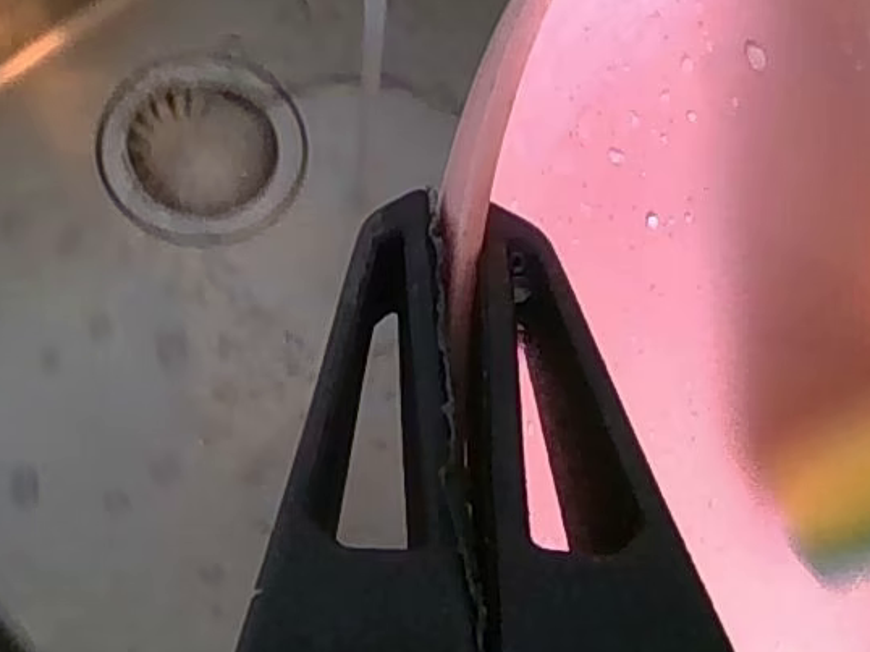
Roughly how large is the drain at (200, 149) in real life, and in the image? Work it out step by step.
Physical size ≈ 11.9 cm
Endpoints: (97, 149), (304, 149)
Size in the image = 304 − 97 = 207 px
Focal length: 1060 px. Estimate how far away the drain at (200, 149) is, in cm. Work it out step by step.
Depth = focal length × physical size / size in the image = 1060 × 11.9 / 207 = 60.9 cm
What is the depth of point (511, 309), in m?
0.12
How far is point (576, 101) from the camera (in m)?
0.16
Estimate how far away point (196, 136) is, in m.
0.62
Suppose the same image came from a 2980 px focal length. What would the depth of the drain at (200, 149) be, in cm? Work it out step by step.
Depth = focal length × physical size / size in the image = 2980 × 11.9 / 207 = 171.3 cm
